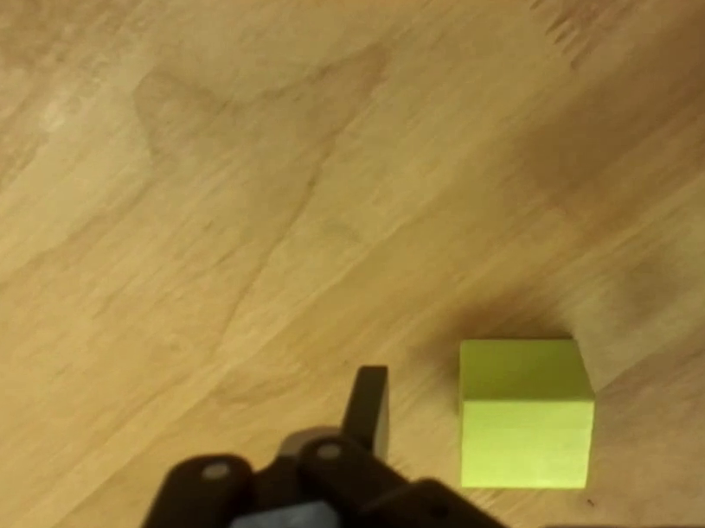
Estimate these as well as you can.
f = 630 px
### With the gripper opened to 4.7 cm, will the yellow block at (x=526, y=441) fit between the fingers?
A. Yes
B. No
A.

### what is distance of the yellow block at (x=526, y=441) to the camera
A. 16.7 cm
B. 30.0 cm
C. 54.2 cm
A.

